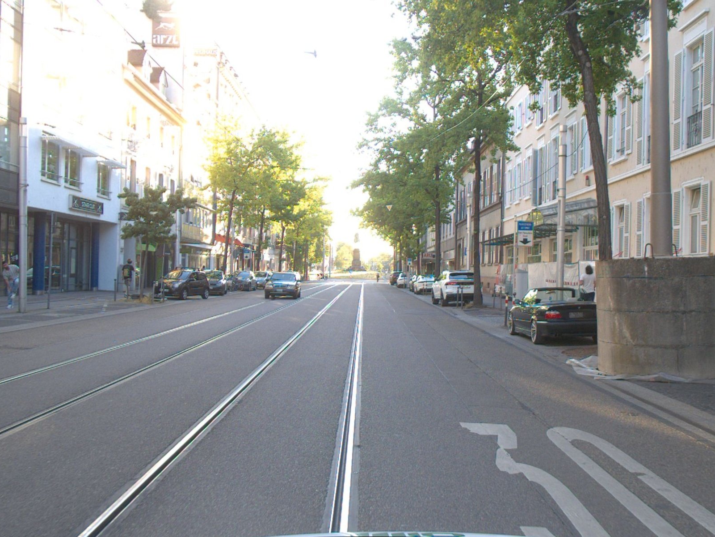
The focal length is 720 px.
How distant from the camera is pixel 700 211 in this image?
20312 mm

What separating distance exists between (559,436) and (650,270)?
5235mm

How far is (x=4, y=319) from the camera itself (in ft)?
66.9

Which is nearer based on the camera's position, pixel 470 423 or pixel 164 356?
pixel 470 423

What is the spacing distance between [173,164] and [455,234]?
32.2 metres

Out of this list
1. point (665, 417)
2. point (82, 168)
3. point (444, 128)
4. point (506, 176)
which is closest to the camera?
point (665, 417)

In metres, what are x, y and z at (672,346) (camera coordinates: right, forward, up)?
(4.92, 11.18, -1.16)

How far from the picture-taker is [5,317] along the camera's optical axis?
69.6 ft

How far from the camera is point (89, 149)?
35.8 m

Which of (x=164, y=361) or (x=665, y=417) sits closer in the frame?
(x=665, y=417)

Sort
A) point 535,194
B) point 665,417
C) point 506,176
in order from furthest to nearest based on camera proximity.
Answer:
point 506,176 > point 535,194 > point 665,417

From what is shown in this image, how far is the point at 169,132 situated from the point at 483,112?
27379 mm

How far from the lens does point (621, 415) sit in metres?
8.09

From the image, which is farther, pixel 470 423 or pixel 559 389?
pixel 559 389

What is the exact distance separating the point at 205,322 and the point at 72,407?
12463mm

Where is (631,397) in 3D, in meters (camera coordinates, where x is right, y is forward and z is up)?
(3.59, 9.42, -1.61)

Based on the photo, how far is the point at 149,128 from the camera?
151 feet

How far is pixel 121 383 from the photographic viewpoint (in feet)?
30.5

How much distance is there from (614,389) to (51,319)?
55.1ft

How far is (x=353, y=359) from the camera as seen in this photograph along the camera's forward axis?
12381 mm

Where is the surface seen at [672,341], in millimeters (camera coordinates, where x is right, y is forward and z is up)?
(4914, 11173, -1077)

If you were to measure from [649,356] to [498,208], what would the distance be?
39.7 metres

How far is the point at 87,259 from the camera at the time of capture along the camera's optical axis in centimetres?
4003
